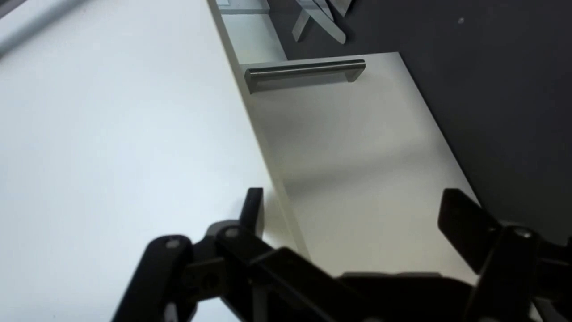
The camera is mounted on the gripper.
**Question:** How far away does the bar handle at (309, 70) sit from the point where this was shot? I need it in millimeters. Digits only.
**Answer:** 417

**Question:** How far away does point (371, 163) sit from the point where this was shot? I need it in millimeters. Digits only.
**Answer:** 429

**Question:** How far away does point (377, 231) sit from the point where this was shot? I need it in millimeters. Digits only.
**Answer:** 390

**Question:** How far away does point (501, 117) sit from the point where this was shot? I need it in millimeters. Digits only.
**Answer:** 412

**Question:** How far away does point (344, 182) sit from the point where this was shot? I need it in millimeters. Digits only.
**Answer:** 406

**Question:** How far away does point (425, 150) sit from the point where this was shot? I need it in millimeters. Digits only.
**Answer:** 469

